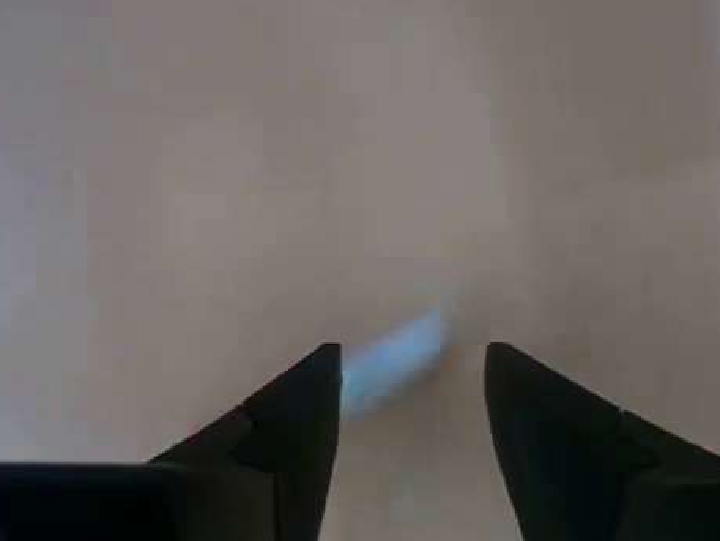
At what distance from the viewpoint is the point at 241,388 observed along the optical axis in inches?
6.44

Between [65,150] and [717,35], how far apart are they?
21.4 cm

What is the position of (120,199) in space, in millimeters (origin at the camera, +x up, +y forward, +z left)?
(25, 185, 86)

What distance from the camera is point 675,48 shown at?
13.0 cm

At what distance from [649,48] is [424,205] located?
71 mm

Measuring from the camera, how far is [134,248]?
0.181m

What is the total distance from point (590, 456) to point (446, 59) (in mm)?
122

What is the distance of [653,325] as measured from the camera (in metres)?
0.127

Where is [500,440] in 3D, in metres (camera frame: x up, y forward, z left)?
(-0.032, 0.095, -0.027)

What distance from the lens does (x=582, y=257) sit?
13.3 centimetres

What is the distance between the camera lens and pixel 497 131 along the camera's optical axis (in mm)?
143

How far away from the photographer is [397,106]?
0.153 m

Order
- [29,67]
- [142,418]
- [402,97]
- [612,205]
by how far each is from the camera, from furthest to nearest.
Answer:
1. [29,67]
2. [142,418]
3. [402,97]
4. [612,205]

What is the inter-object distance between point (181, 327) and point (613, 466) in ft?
0.476

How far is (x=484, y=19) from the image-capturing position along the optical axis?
0.481 feet

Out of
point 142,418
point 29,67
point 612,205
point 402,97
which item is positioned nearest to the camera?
point 612,205

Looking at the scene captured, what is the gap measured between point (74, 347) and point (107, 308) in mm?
21

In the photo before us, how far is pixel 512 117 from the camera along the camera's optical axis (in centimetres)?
14.2

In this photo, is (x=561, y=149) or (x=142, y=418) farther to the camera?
(x=142, y=418)

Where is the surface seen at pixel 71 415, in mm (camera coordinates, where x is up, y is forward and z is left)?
(-53, 185, 105)

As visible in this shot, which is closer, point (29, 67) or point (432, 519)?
point (432, 519)

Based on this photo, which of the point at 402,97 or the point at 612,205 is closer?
the point at 612,205

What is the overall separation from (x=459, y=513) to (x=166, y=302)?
115 millimetres
